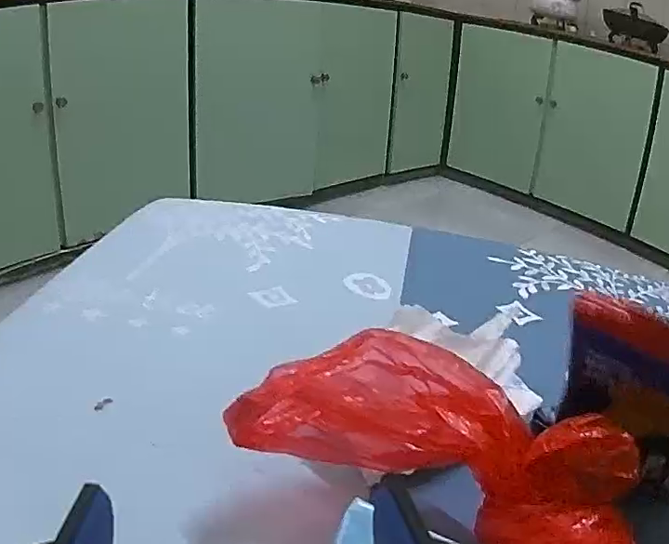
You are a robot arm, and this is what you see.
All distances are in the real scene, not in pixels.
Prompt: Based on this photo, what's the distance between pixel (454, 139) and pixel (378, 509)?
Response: Roughly 104.9 inches.

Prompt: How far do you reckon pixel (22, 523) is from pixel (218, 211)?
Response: Roughly 13.5 inches.

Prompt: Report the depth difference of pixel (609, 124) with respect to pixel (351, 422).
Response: Roughly 74.7 inches.

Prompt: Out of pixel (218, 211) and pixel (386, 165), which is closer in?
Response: Pixel (218, 211).

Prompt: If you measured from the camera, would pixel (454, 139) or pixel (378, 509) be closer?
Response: Pixel (378, 509).

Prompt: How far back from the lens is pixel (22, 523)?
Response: Roughly 7.0 inches.

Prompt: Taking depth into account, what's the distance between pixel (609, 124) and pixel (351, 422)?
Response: Roughly 90.4 inches.

